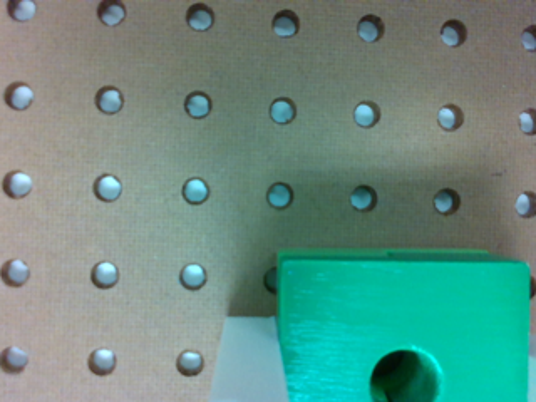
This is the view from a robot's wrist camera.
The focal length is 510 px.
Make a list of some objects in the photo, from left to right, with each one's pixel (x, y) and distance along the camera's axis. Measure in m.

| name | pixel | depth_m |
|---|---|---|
| white plastic part | [15, 359] | 0.150 |
| white plastic part | [17, 272] | 0.150 |
| white plastic part | [20, 185] | 0.150 |
| white plastic part | [22, 96] | 0.150 |
| white plastic part | [104, 275] | 0.152 |
| white plastic part | [109, 188] | 0.152 |
| white plastic part | [111, 101] | 0.152 |
| white plastic part | [113, 15] | 0.152 |
| white plastic part | [193, 275] | 0.153 |
| white plastic part | [195, 190] | 0.154 |
| white plastic part | [201, 20] | 0.154 |
| white plastic part | [280, 196] | 0.156 |
| white plastic part | [282, 111] | 0.155 |
| white plastic part | [283, 25] | 0.156 |
| white plastic part | [364, 114] | 0.158 |
| green plastic block | [367, 325] | 0.126 |
| white plastic part | [369, 32] | 0.157 |
| white plastic part | [449, 36] | 0.159 |

